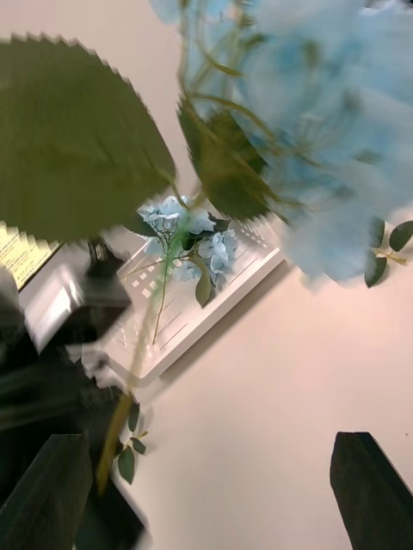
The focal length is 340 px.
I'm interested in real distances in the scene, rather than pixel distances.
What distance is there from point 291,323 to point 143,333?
0.352 metres

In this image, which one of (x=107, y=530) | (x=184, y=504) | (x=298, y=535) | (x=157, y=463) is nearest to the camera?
(x=107, y=530)

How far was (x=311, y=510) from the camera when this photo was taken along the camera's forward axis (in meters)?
0.316

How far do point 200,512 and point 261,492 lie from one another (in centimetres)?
8.3

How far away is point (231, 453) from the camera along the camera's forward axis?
41.1cm

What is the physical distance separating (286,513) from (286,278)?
0.323 m

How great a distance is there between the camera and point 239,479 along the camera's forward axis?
382 mm

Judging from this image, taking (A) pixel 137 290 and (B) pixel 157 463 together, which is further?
(A) pixel 137 290

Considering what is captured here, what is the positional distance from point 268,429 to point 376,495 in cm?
34.9

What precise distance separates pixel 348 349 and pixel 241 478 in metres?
0.193

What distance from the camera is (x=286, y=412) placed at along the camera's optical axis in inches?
15.69

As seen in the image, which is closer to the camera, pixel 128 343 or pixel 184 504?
pixel 184 504

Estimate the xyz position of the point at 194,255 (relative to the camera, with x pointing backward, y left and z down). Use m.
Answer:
(-0.679, 0.016, -0.041)

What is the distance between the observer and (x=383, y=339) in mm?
379

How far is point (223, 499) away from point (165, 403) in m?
0.191

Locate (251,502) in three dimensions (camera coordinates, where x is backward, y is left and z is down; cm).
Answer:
(-35.7, -5.3, 24.1)

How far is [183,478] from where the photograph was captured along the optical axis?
432mm

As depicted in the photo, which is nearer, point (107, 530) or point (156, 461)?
point (107, 530)

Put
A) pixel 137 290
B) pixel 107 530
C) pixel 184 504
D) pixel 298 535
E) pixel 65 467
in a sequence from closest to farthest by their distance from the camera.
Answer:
1. pixel 65 467
2. pixel 107 530
3. pixel 298 535
4. pixel 184 504
5. pixel 137 290

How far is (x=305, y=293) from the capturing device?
50.1cm

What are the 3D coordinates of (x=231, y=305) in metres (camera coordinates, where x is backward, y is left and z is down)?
(-0.559, -0.048, 0.048)

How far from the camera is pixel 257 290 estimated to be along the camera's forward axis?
57.7 centimetres

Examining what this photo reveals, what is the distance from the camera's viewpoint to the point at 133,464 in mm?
502
